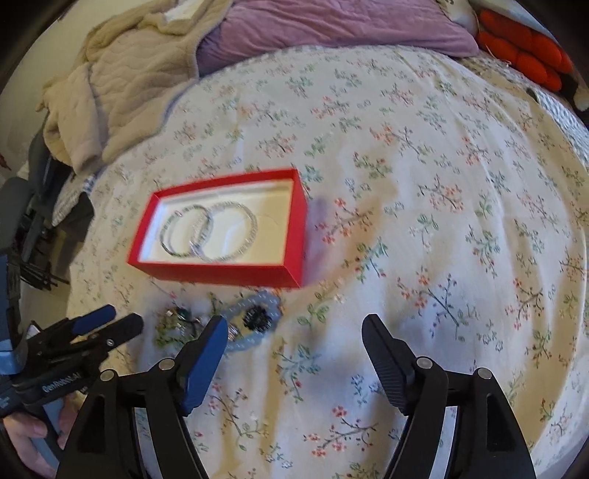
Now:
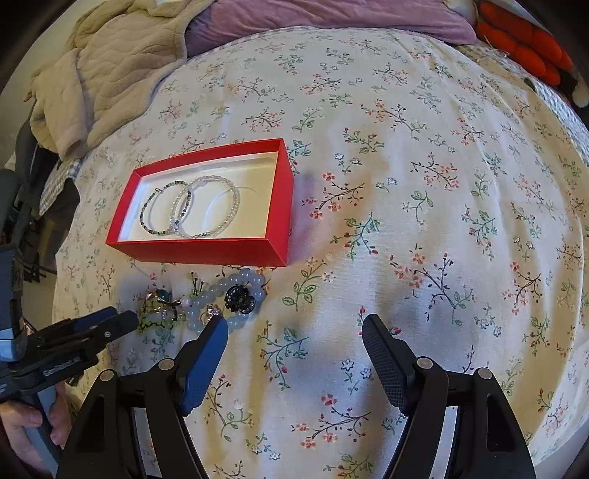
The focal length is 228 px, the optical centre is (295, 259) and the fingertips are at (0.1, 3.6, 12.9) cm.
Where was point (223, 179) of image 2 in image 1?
[241, 206]
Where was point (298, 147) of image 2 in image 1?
[310, 173]
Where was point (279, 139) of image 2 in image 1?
[294, 169]
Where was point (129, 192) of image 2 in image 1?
[148, 213]
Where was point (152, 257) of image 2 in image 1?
[172, 277]
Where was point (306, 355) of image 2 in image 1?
[319, 370]
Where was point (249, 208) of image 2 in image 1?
[266, 235]
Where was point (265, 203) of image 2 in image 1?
[282, 231]
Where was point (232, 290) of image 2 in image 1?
[251, 311]
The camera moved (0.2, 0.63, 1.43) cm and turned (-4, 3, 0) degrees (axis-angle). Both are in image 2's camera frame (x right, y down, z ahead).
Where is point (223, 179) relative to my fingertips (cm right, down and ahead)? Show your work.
Match in image 1: (241, 206)
Lens distortion: small
Corrected for the turn = (241, 206) rotated by (4, -3, 0) degrees = (227, 188)
Disparity in y = 188 - 179 = 9 px, too small to triangulate
Depth ≈ 18.6 cm
Right of the camera ≈ -6.4 cm
Down from the camera ≈ -7.0 cm
From the fingertips = (right, down, depth) - fingertips = (-6.4, -7.0, 18.6) - (0.1, 3.6, 12.9) = (-6.5, -10.6, 5.7) cm
If I closed now, would that point be between the fingertips? no
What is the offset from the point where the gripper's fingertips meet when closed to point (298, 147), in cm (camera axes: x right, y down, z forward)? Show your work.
Match in image 1: (310, 173)
Lens distortion: small
Corrected for the turn = (310, 173) rotated by (4, -3, 0) degrees = (298, 154)
Disparity in y = 154 - 147 = 7 px, too small to triangulate
Depth ≈ 23.0 cm
Right of the camera ≈ 0.3 cm
Down from the camera ≈ -12.3 cm
From the fingertips = (right, down, depth) - fingertips = (0.3, -12.3, 23.0) - (0.1, 3.6, 12.9) = (0.2, -15.9, 10.1) cm
If I closed now, would that point be between the fingertips? no
